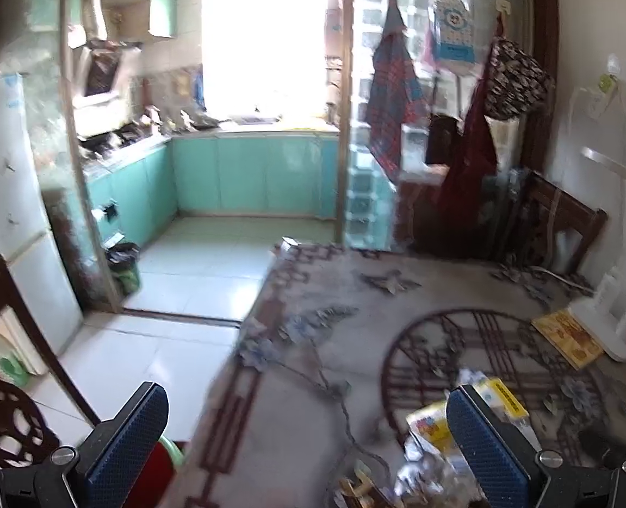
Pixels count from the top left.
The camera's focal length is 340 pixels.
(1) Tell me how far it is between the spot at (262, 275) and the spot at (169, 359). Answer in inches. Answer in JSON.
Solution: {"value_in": 33.6}
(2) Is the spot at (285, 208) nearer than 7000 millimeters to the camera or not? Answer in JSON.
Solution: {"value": true}
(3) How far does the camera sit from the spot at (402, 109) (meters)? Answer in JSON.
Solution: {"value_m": 1.075}
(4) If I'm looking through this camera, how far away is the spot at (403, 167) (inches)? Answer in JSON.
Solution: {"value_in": 47.7}
